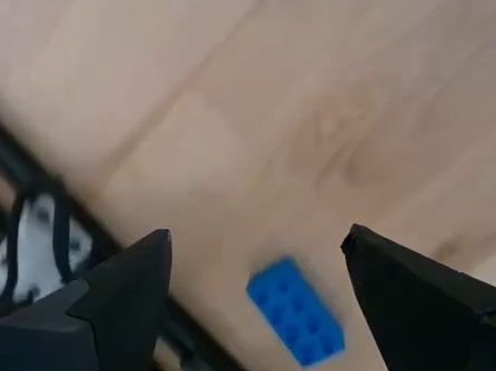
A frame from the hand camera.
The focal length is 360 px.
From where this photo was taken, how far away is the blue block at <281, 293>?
~223 mm.
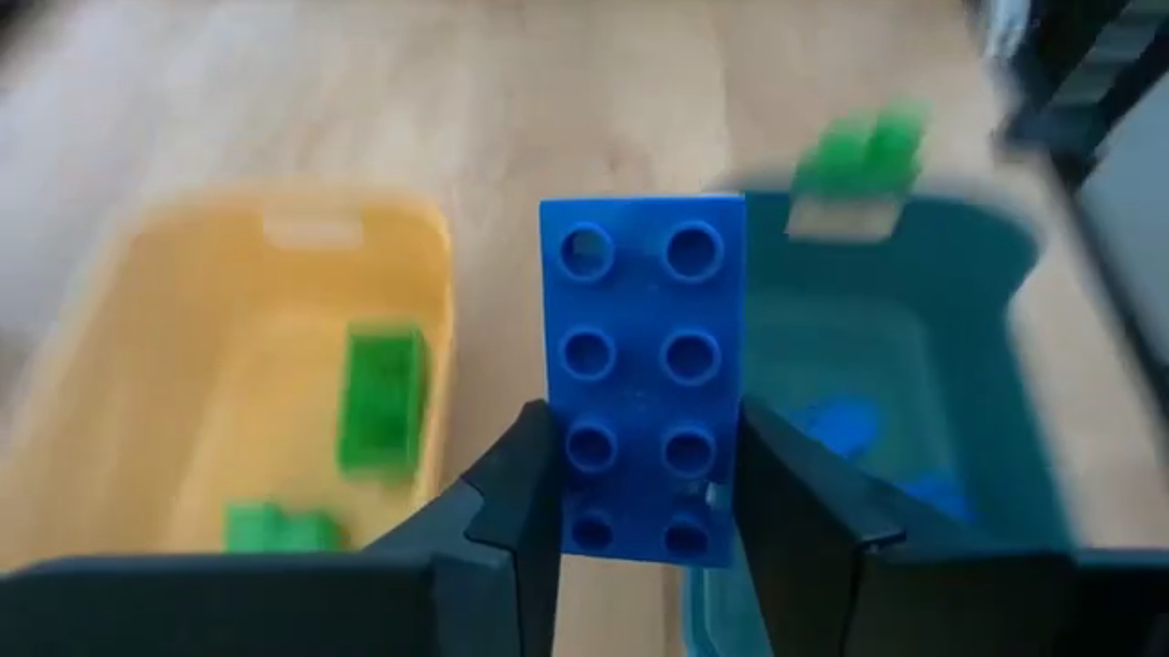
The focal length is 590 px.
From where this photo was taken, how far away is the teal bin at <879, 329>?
~295 mm.
